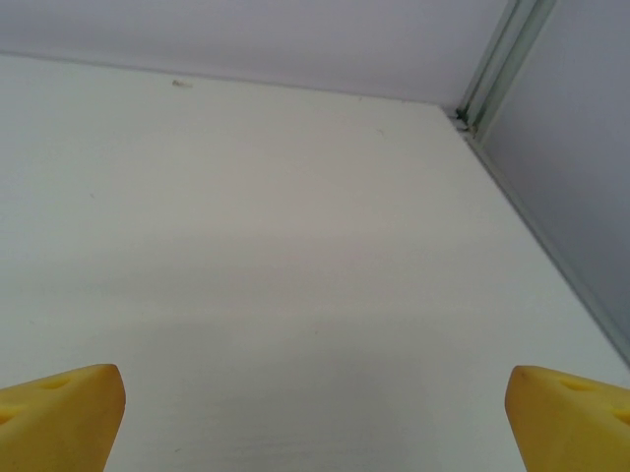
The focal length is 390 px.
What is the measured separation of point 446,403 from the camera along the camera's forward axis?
19.6 cm

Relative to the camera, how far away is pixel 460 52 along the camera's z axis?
0.464 m

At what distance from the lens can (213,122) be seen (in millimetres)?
348

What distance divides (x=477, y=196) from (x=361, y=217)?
11.8 cm

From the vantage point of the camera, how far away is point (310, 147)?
34.3 cm

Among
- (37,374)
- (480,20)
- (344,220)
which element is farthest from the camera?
(480,20)

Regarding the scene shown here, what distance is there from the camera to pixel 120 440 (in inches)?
6.35

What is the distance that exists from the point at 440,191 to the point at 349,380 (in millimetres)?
195

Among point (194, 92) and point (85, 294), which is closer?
point (85, 294)

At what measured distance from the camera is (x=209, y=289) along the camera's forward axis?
222 mm

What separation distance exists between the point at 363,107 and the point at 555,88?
19.9cm

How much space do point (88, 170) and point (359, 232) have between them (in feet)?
0.660

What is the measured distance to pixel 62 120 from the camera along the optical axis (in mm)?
313

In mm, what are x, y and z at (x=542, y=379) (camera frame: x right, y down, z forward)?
(49, 31, 82)

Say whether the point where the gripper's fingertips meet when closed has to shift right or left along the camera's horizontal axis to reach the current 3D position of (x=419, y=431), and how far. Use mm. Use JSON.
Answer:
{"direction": "right", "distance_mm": 49}

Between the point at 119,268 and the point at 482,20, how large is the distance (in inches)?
18.14

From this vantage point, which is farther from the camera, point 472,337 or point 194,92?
point 194,92

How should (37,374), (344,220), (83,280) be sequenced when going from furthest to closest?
1. (344,220)
2. (83,280)
3. (37,374)

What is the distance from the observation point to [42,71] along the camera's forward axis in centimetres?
36.0

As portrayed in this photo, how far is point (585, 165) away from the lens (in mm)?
356

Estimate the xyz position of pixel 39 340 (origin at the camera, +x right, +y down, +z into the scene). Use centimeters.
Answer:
(-13.5, 5.1, 18.6)

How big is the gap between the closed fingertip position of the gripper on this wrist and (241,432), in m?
0.100

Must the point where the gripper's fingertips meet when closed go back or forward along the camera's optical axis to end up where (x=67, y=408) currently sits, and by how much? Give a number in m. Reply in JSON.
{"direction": "back", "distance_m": 0.021}

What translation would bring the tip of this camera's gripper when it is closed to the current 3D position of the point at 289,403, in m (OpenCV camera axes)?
(-0.014, 0.045, 0.090)

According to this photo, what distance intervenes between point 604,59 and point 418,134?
171mm

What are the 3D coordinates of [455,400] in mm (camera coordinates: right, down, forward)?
(72, 86, 198)

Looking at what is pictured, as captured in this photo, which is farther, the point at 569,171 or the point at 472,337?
the point at 569,171
